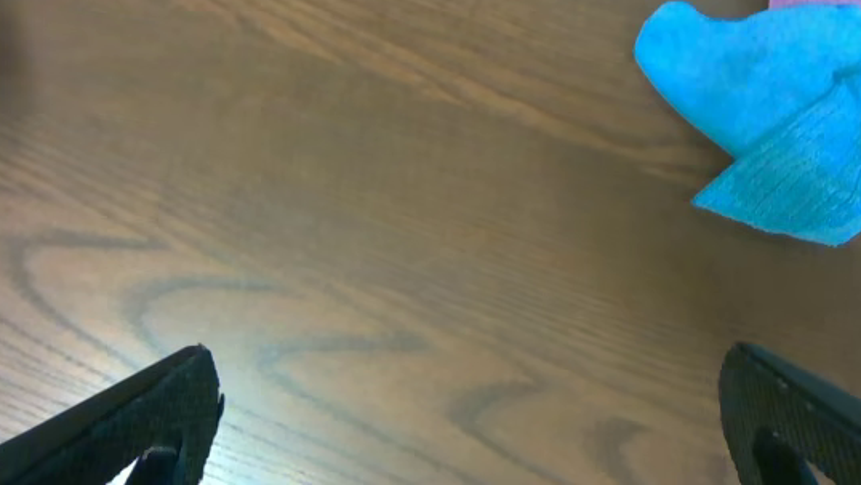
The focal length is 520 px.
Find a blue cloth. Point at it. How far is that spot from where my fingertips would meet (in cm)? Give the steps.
Where the fingertips would meet: pixel (459, 385), depth: about 9.5 cm
Blue cloth: pixel (840, 122), depth: about 37.6 cm
Ahead = object depth - fingertip depth = 37.6 - 9.5 = 28.1 cm
Right of the fingertips: about 27.8 cm
Down from the fingertips: about -8.7 cm
Total distance = sqrt(ahead^2 + right^2 + down^2) = sqrt(28.1^2 + 27.8^2 + (-8.7)^2) = 40.5 cm
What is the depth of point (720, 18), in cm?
45.7
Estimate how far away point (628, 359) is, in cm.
36.2
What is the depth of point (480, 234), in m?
0.38
